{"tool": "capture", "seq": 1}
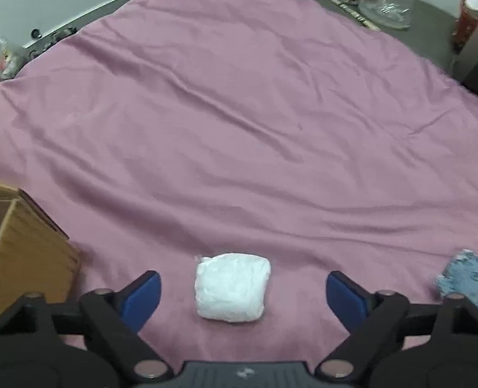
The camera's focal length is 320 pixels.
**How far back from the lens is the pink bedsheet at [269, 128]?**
roughly 29.4 cm

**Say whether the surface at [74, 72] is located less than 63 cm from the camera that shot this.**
yes

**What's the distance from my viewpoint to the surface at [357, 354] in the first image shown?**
roughly 6.3 cm

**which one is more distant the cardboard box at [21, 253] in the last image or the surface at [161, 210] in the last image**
the surface at [161, 210] in the last image

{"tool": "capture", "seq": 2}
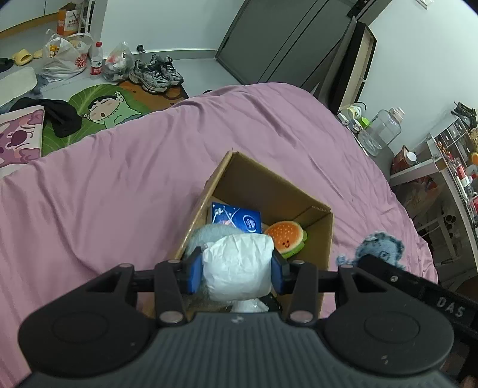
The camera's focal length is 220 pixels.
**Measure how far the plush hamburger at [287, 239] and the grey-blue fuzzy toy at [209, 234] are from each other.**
roughly 11.9 cm

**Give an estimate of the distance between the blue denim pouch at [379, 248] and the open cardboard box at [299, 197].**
roughly 13.0 cm

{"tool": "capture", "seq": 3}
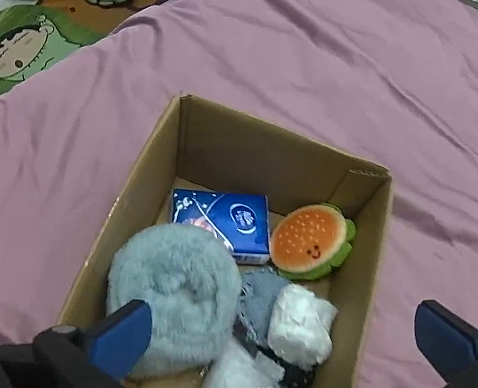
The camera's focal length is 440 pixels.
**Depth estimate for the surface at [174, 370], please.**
roughly 24.0 cm

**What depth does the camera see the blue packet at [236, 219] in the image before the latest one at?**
roughly 28.3 cm

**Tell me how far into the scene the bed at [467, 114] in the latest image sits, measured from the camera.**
roughly 46.1 cm

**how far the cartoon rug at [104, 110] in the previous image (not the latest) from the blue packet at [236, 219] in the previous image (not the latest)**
roughly 89.3 cm

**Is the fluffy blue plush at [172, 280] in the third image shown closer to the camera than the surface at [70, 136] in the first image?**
yes

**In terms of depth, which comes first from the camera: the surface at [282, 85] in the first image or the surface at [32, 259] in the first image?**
the surface at [32, 259] in the first image

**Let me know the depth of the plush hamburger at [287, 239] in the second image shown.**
roughly 28.1 cm

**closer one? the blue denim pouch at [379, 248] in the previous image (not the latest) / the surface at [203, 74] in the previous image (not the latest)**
the blue denim pouch at [379, 248] in the previous image (not the latest)

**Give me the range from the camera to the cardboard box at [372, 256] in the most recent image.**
roughly 25.1 cm

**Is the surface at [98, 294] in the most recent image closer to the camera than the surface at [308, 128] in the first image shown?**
yes

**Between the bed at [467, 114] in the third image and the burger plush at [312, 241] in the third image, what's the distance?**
roughly 29.9 cm

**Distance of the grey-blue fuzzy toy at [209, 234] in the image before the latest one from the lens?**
roughly 20.7 cm

